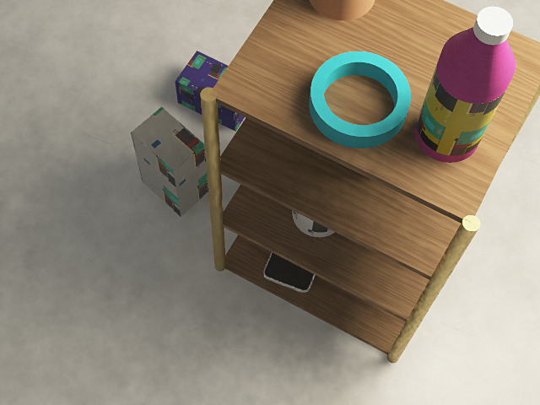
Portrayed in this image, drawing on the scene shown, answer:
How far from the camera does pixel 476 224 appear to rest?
2.801 ft

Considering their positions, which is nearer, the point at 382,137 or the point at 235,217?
the point at 382,137

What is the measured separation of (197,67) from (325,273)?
45.5 centimetres

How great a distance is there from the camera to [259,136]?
107.6cm

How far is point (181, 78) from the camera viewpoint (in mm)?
1425

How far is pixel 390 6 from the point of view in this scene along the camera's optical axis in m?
0.964

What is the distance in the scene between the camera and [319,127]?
891mm

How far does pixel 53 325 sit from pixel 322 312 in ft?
1.339

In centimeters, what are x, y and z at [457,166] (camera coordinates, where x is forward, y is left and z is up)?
(88.0, -19.1, 3.6)

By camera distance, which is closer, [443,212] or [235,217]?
[443,212]

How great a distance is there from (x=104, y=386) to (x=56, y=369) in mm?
76

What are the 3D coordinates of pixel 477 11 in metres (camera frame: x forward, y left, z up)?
(1.586, -0.379, 0.349)

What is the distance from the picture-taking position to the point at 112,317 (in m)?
1.320

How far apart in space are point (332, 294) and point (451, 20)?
0.520 meters

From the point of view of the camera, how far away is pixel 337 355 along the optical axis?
4.279ft

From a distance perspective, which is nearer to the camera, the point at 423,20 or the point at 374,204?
the point at 423,20

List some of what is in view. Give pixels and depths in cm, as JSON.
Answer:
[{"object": "box", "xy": [170, 161], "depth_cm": 125.4}]

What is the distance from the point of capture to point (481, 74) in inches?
29.63
